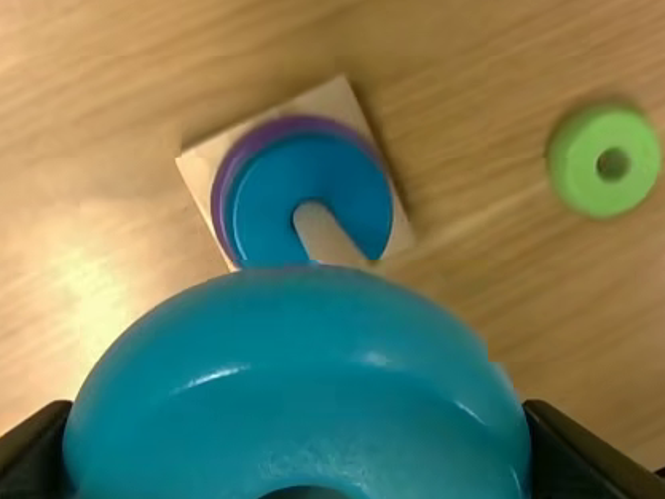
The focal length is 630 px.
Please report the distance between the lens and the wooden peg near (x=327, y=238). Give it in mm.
The z-distance from the camera to the wooden peg near (x=327, y=238) is 202mm.
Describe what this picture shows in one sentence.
A gripper holds a shiny blue ring above a wooden surface, where a square base with a peg carries a blue ring and a purple ring, and a green ring lies off to the right.
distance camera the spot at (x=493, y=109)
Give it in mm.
The distance between the lens and the spot at (x=493, y=109) is 307mm.
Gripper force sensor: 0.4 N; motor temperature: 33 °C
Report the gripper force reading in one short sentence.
The gripper force reading is 0.4 N.
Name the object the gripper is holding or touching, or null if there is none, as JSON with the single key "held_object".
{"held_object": "blue ring"}
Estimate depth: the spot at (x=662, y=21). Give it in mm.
The depth at the spot at (x=662, y=21) is 311mm.
